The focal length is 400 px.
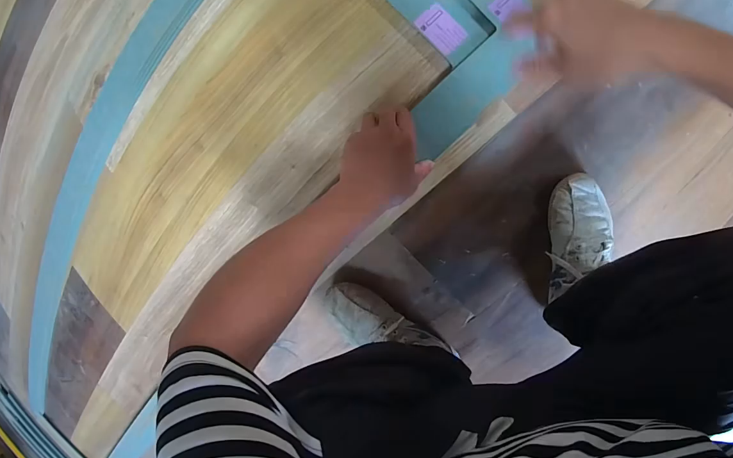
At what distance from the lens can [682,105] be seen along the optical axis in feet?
1.394

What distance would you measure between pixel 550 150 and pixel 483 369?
0.394 metres

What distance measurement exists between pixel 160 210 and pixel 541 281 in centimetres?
63.5

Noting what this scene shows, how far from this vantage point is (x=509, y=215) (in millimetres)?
525

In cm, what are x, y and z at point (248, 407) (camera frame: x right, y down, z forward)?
(-8.0, 11.4, 22.7)

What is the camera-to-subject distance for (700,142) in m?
0.437

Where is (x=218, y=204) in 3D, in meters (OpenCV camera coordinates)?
(-0.237, -0.032, 0.598)

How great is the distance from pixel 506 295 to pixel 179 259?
0.555m

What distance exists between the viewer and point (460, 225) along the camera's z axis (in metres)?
0.545

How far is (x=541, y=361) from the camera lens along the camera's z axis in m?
0.613

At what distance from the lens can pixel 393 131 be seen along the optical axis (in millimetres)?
447

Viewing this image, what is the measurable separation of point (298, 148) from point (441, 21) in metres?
0.259

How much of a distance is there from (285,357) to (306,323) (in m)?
0.109

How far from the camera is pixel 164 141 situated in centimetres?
57.9

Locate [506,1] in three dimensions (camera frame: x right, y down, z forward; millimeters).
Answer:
(165, -282, 406)

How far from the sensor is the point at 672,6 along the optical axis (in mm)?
367

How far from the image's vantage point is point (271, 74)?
20.31 inches

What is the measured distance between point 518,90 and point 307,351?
54.4cm
